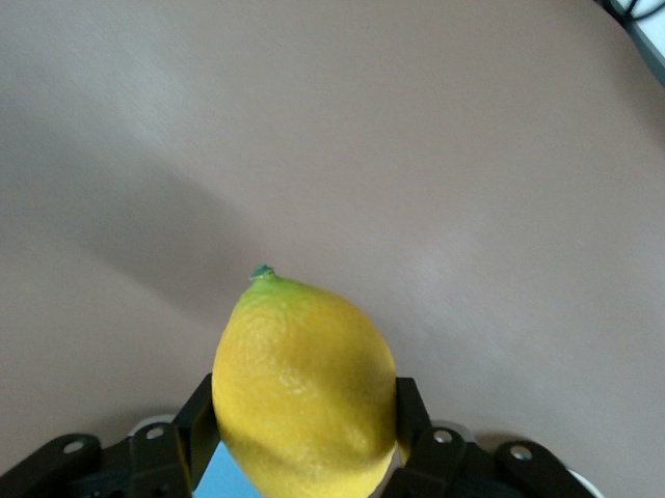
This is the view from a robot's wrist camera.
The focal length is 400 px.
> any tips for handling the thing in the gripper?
hold it firmly enough that it doesn't slip, but don't squeeze so hard that you bruise the lemon.
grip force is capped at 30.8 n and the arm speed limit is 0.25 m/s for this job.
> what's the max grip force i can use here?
the grip force is capped at 30.8 n.
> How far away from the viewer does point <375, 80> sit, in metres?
0.266 meters.
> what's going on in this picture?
a yellow lemon with a greenish tip is held between two black gripper fingers over a plain greyish-beige surface.
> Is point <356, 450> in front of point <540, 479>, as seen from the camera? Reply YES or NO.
NO.
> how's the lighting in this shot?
fairly dim and soft, with some shadows
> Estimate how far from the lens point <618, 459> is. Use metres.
0.347 meters.
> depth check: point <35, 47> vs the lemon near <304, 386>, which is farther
Point <35, 47>.
